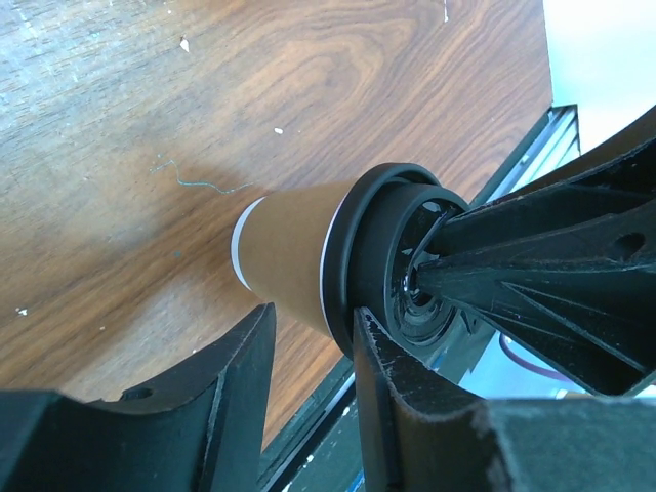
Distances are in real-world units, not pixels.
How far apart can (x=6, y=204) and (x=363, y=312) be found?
0.14 m

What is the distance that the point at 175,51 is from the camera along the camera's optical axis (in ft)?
0.62

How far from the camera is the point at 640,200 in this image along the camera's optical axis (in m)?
0.12

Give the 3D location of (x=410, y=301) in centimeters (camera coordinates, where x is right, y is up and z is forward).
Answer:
(3.0, -2.1, 16.0)

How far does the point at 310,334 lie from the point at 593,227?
19.2 centimetres

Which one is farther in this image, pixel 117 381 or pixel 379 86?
pixel 379 86

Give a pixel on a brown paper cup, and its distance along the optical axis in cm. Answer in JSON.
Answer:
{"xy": [292, 256], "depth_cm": 16.7}

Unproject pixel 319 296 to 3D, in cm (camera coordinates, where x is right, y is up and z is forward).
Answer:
(-0.6, -1.8, 15.3)

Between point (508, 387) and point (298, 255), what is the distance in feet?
1.51

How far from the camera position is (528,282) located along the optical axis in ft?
0.43

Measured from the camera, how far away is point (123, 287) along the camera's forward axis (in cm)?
18.3

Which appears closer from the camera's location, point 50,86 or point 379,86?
point 50,86

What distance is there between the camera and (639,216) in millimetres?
102

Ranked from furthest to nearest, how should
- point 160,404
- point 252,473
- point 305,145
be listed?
point 305,145 → point 252,473 → point 160,404

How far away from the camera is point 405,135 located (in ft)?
1.04

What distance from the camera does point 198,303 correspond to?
21.0cm

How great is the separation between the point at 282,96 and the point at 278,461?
0.23 meters

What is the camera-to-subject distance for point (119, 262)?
18.1 centimetres
